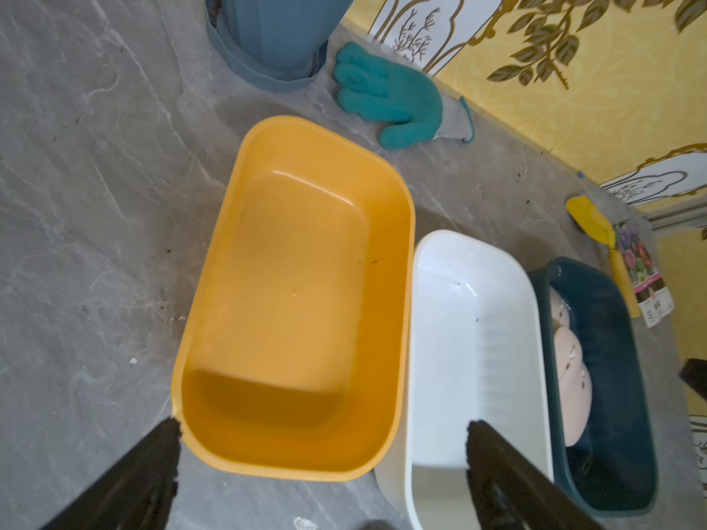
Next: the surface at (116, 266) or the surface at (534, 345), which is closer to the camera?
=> The surface at (116, 266)
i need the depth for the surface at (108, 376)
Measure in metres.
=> 0.203 meters
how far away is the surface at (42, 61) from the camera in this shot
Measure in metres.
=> 0.222 meters
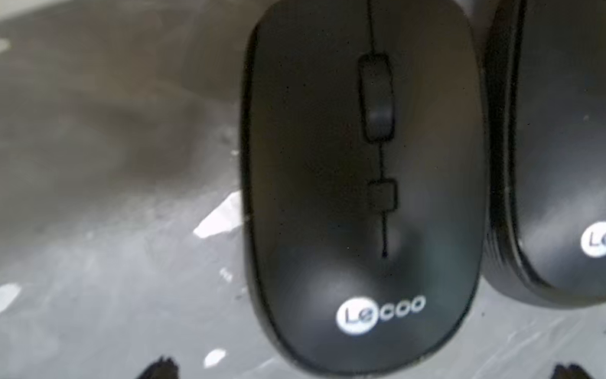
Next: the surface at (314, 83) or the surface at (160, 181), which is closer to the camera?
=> The surface at (314, 83)
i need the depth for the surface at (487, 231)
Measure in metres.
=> 0.131 meters
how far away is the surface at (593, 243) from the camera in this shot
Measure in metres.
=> 0.122 meters
